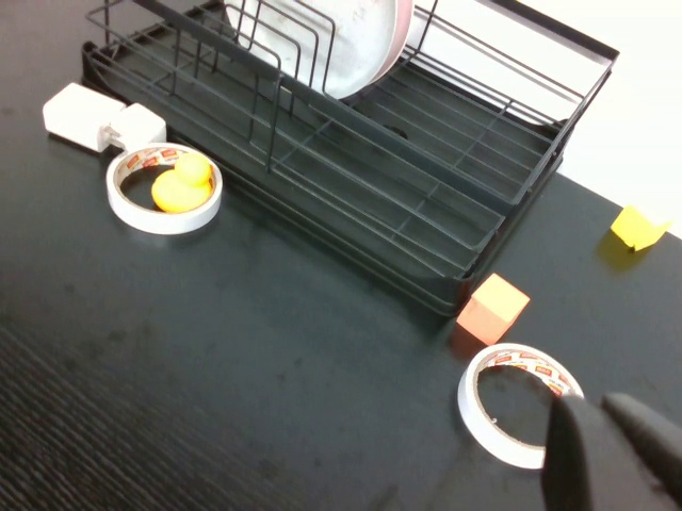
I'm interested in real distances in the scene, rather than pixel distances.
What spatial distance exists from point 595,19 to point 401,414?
1.428 feet

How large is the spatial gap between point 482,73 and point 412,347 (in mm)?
386

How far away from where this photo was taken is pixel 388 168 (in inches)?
25.01

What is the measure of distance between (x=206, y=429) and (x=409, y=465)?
140mm

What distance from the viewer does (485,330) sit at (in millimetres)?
520

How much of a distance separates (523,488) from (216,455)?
212mm

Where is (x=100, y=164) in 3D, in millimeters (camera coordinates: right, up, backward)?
(-205, 91, -560)

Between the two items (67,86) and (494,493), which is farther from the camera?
(67,86)

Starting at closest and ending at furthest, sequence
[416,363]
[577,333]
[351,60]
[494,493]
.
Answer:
1. [494,493]
2. [416,363]
3. [577,333]
4. [351,60]

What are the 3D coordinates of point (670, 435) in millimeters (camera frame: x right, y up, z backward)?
(50, -25, -98)

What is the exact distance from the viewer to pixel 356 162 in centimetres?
63.0

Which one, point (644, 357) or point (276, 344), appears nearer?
point (276, 344)

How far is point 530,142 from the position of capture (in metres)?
0.718

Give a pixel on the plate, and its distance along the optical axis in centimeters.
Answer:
(341, 32), 67.2 centimeters

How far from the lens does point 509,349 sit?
506 mm

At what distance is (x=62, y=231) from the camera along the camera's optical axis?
506mm

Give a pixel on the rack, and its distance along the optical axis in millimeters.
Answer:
(374, 176), 624 millimeters

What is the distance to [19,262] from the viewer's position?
1.572 feet

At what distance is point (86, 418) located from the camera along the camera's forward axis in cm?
41.6
